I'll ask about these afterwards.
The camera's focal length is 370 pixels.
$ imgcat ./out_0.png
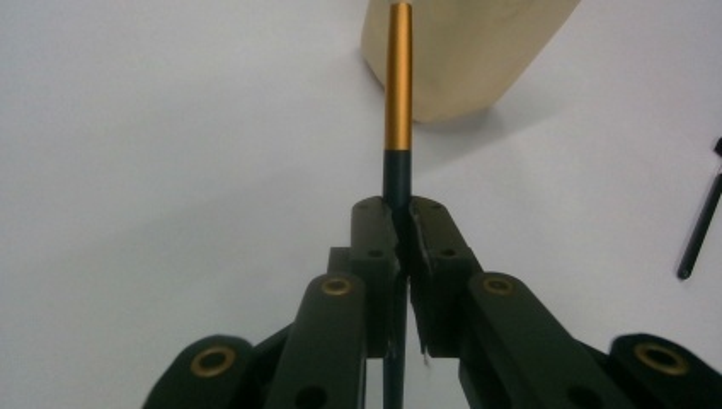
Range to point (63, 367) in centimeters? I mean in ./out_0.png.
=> 13.8 cm.
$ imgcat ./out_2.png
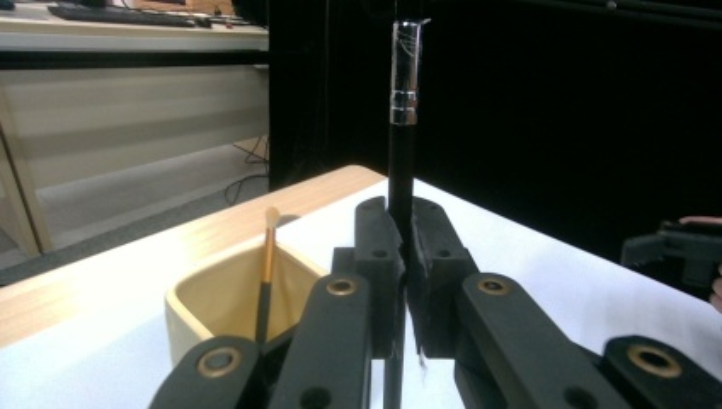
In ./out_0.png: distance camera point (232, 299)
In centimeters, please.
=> 16.3 cm.
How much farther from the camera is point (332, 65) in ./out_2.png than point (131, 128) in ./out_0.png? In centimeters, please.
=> 118.2 cm.
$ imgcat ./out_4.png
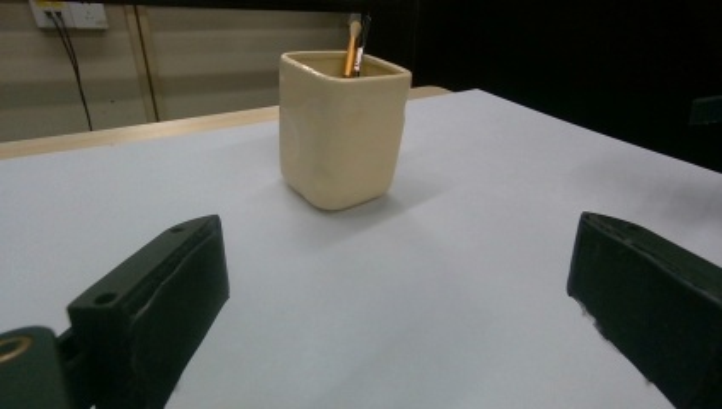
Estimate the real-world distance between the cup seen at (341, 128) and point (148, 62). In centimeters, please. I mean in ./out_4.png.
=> 129.9 cm.
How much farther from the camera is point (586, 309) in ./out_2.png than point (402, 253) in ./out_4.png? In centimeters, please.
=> 14.0 cm.
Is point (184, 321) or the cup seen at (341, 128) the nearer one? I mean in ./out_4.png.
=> Point (184, 321).
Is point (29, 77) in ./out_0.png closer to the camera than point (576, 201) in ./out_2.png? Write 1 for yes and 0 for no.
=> 1
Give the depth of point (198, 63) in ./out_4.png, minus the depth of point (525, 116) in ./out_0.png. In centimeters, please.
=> 110.2 cm.
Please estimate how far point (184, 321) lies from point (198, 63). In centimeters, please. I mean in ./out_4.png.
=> 151.0 cm.
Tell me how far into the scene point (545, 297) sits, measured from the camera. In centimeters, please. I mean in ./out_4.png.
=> 24.9 cm.
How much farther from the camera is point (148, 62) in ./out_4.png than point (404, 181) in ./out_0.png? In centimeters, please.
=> 116.1 cm.
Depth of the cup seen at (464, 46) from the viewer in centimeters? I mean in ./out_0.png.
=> 17.1 cm.
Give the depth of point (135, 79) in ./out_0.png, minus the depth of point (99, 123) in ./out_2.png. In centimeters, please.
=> -100.6 cm.
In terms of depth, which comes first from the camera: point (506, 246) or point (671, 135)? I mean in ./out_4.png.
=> Point (506, 246).
